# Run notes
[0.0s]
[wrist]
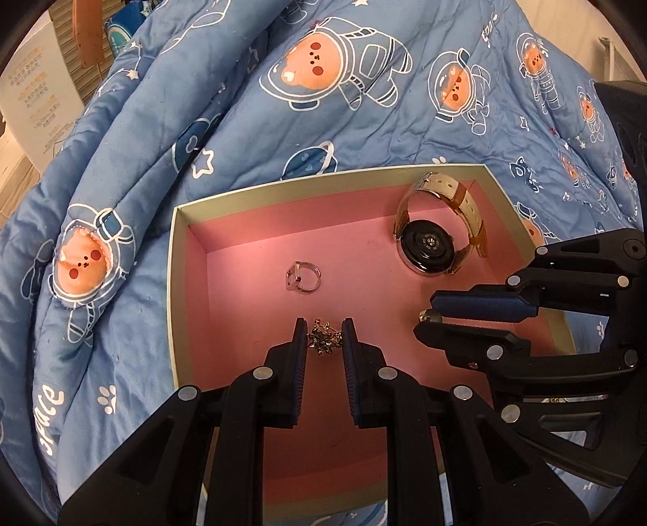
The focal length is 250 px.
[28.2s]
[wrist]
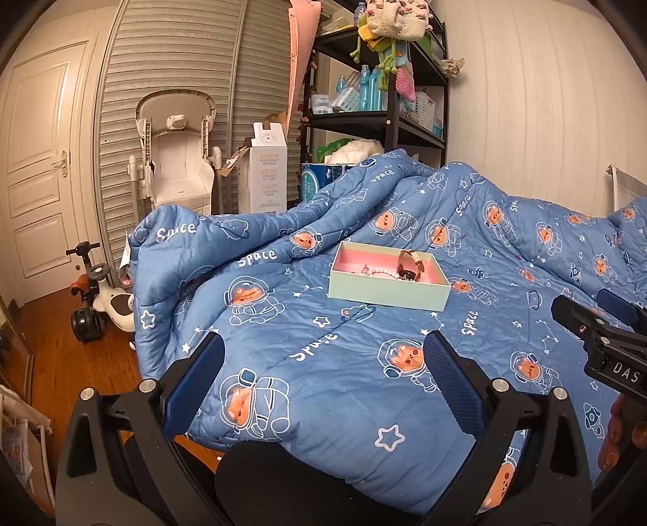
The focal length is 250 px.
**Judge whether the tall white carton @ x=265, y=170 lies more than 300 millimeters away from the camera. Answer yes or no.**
yes

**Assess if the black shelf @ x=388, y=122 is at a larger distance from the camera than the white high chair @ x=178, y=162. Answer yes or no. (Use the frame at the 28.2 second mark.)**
no

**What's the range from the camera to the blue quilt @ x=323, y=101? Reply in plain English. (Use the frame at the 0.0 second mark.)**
Maybe 146 millimeters.

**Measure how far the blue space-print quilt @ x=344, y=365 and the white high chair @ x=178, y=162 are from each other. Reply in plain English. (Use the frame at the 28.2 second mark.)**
Best guess: 1422 millimeters.

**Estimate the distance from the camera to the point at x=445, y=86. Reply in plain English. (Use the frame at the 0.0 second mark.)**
166 millimeters.

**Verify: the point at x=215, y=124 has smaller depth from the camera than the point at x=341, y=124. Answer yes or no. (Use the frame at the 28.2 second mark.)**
no

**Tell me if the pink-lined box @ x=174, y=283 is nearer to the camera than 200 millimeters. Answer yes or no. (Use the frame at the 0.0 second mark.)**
yes

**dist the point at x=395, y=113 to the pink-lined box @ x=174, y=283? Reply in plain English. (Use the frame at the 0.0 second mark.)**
Approximately 202 millimeters.

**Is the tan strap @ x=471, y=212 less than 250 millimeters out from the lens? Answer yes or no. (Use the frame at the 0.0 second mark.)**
yes

